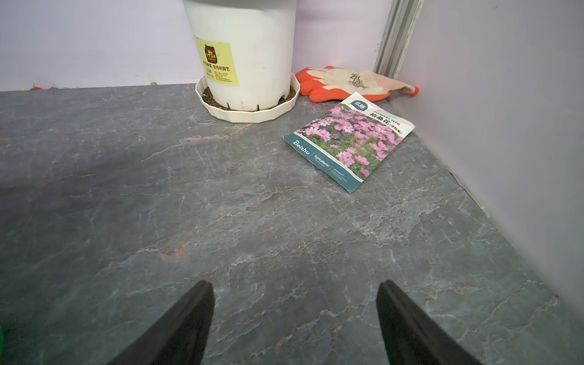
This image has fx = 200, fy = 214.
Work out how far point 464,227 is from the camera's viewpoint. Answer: 8.1 inches
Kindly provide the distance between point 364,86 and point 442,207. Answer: 9.3 inches
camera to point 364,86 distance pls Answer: 14.5 inches
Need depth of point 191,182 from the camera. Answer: 8.9 inches
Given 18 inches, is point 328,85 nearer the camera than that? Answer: yes
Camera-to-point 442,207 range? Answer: 8.7 inches
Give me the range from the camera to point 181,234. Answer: 7.4 inches
